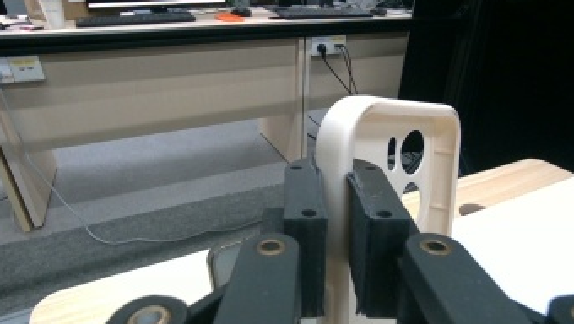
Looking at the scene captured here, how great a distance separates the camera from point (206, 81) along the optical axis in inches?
60.55

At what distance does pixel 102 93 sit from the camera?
4.628 ft

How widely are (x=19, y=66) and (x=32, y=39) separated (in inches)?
19.01

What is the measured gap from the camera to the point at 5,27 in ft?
4.33

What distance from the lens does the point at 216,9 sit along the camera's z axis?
172.5cm

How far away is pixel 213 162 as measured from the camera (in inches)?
80.28

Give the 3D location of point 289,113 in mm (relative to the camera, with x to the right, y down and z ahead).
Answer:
(15, -231, 1764)

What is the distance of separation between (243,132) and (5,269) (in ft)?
4.61

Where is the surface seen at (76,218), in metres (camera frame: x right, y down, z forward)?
(-0.911, 0.246, 1.607)

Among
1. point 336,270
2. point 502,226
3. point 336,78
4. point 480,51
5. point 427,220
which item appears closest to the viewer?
point 336,270

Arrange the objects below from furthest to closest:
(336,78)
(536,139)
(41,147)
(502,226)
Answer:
(336,78) → (41,147) → (536,139) → (502,226)

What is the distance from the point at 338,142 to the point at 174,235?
4.904ft

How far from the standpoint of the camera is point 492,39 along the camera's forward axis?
1276 mm

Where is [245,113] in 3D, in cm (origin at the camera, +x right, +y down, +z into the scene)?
(-18.6, -21.9, 167.6)

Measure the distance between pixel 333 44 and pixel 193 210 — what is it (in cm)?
96.5

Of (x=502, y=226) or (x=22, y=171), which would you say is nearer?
(x=502, y=226)

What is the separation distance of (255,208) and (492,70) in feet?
3.59

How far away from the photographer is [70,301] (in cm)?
38.6

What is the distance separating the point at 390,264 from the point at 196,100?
1.56 m

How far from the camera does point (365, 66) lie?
1.75 metres

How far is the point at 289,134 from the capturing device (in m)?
1.90

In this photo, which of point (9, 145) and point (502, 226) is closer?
point (502, 226)

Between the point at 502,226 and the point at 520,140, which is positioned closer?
the point at 502,226
